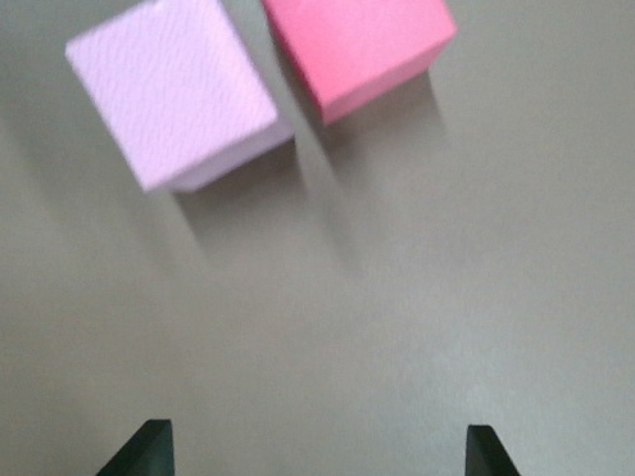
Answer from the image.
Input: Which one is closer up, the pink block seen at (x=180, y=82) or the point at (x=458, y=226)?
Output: The pink block seen at (x=180, y=82)
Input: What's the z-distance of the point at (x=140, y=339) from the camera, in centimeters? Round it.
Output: Approximately 27 centimeters
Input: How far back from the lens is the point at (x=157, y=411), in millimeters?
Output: Approximately 272 millimeters
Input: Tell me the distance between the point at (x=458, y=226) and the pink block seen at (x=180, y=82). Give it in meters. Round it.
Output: Approximately 0.15 meters
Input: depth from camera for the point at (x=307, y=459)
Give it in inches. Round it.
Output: Approximately 11 inches
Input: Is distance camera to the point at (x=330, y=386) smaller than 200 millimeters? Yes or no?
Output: No
